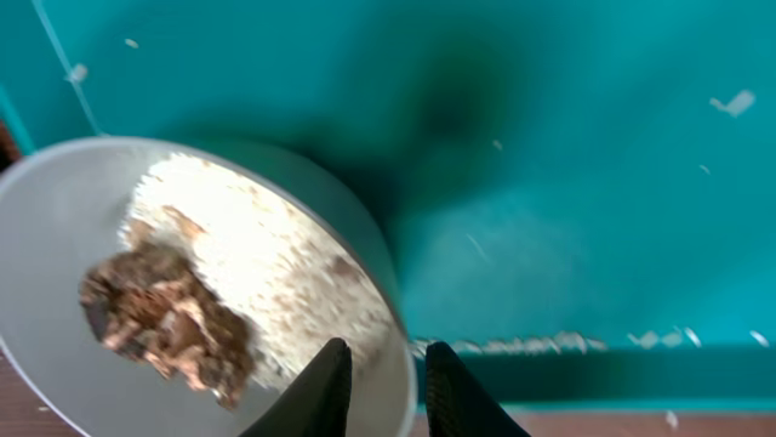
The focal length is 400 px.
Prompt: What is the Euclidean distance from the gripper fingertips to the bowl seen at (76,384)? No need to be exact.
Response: The bowl seen at (76,384) is 10 centimeters away.

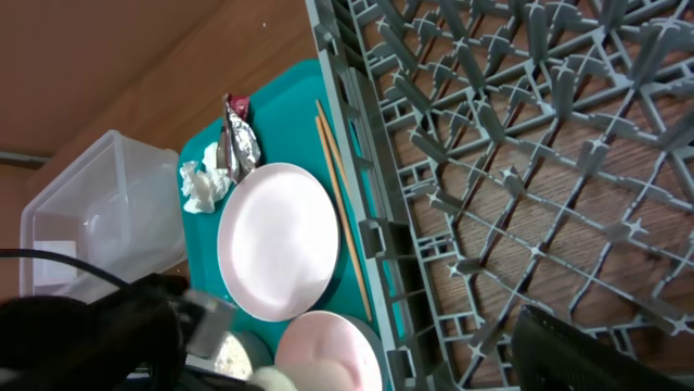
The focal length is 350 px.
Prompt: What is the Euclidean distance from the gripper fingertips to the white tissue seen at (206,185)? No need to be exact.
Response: The white tissue seen at (206,185) is 43 centimeters away.

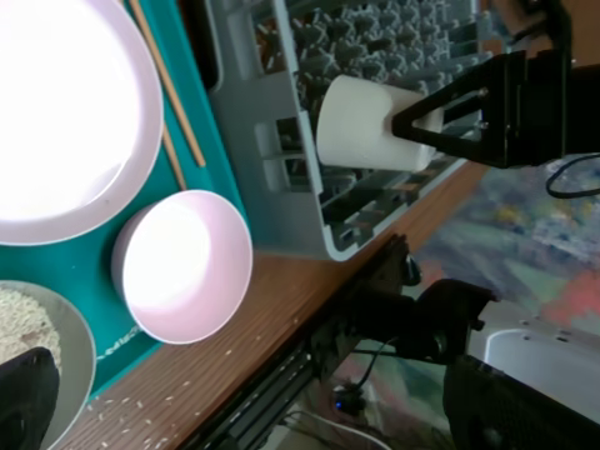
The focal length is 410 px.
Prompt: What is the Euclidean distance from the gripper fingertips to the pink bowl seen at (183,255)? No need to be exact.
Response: The pink bowl seen at (183,255) is 27 centimeters away.

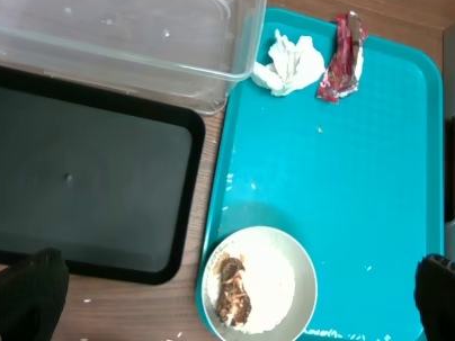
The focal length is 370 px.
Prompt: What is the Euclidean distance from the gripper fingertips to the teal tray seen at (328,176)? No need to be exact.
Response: The teal tray seen at (328,176) is 39 centimeters away.

